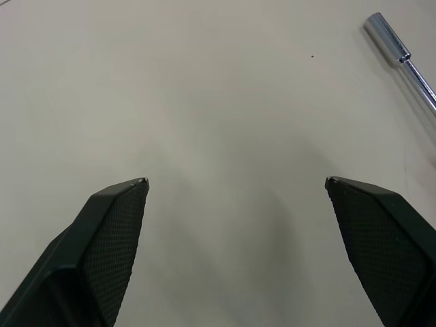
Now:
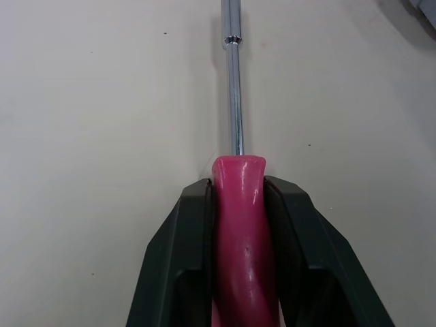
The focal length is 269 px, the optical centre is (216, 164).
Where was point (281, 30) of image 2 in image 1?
[415, 56]
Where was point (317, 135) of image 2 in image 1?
out of view
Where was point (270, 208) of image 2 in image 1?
on the gripper
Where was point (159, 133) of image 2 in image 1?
[367, 175]
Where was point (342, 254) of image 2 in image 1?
on the gripper
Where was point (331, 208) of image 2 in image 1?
out of view
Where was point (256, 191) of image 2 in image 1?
out of view
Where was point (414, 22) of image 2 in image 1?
out of view
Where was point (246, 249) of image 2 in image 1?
out of view
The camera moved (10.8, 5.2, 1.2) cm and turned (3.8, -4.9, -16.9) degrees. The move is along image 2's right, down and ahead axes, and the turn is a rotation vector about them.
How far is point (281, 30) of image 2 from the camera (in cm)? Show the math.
Same point in image 1: (415, 56)
Lens distortion: too large to triangulate
Depth ≈ 13.3 cm
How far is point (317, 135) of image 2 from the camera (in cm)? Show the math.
Same point in image 1: out of view, so can't triangulate
Depth ≈ 11.3 cm
